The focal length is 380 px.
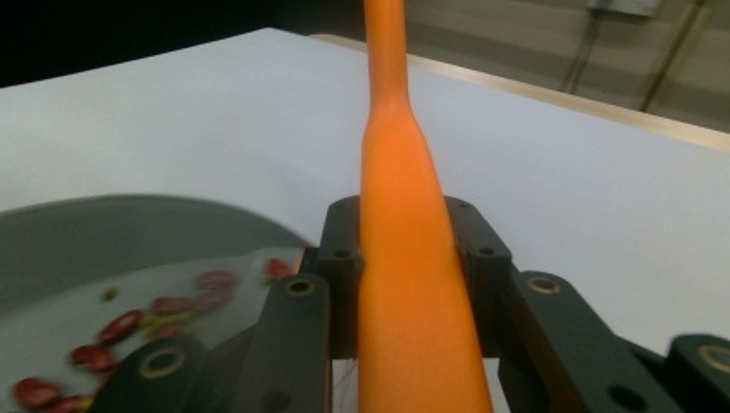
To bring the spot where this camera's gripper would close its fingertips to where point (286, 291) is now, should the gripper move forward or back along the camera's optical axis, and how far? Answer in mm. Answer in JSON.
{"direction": "back", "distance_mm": 42}

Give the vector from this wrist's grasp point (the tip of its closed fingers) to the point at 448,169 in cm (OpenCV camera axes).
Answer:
(4.4, -2.9, 12.5)

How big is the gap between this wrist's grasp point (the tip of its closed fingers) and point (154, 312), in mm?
104

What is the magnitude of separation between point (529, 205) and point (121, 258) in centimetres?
20.5

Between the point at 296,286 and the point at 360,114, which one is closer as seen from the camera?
the point at 296,286

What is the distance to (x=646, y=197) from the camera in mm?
220

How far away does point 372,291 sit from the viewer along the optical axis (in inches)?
3.07

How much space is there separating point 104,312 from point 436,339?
0.14 m

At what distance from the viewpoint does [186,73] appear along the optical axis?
35.9 centimetres

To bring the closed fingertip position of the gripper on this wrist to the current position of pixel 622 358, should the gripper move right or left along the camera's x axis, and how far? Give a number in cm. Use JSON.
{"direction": "right", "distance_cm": 2.7}

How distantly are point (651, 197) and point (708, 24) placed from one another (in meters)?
1.18

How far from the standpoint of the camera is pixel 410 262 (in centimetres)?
8.3

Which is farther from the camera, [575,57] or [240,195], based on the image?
[575,57]

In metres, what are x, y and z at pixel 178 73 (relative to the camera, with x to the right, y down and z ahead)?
(-0.179, -0.128, 0.358)

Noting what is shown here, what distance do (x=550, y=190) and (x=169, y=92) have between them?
0.31m

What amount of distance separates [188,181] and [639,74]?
1355 mm

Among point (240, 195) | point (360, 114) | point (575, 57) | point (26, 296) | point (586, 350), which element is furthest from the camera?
point (575, 57)

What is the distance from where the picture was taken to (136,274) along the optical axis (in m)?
0.16

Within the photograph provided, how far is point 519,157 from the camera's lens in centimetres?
25.1

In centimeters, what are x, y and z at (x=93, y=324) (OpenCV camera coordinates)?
(-10.4, 4.6, 14.2)

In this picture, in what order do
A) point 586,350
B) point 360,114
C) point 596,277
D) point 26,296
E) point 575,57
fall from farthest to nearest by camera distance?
1. point 575,57
2. point 360,114
3. point 596,277
4. point 26,296
5. point 586,350

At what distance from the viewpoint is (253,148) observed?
0.822ft

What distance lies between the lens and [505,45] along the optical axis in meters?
1.27

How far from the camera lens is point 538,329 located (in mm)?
59

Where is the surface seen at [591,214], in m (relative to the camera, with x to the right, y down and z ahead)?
(0.125, 0.005, 0.206)

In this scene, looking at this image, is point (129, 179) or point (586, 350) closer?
point (586, 350)

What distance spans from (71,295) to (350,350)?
0.14 meters
